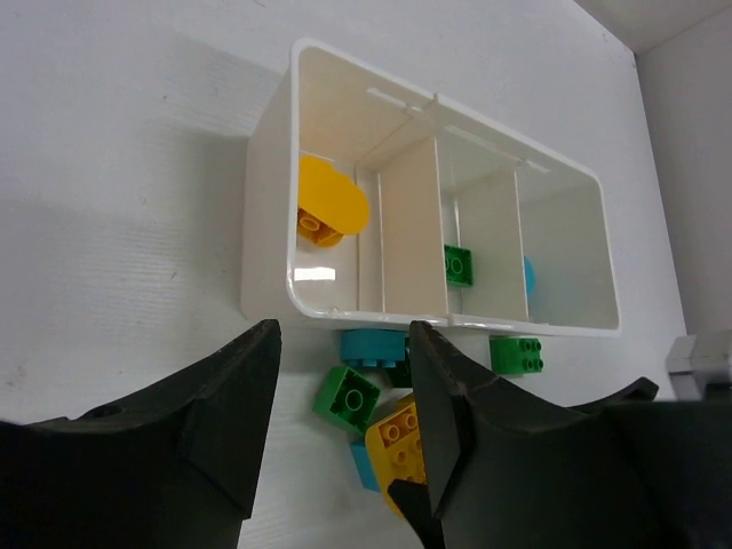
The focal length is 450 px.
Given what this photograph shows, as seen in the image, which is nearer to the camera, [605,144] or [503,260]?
[503,260]

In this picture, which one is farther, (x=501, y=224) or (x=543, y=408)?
(x=501, y=224)

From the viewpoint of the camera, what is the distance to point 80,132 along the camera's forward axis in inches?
9.30

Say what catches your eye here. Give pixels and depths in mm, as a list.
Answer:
- green lego [458,263]: 369 mm

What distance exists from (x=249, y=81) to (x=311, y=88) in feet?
0.253

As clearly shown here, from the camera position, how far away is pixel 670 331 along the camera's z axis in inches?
25.50

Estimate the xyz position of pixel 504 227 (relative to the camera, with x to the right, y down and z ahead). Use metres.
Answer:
(0.107, -0.042, 0.351)

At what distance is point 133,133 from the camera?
252 mm

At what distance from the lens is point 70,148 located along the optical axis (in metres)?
0.232

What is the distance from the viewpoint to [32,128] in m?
0.223

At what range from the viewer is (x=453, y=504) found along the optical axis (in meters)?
0.084

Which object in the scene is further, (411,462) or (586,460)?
(411,462)

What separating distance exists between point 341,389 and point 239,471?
184 mm

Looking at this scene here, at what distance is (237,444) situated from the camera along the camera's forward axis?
0.099m

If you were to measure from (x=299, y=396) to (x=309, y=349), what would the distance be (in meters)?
0.030

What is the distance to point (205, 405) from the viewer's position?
0.263 ft

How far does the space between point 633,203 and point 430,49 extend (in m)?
0.412

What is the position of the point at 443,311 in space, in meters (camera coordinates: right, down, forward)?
(0.046, 0.019, 0.278)
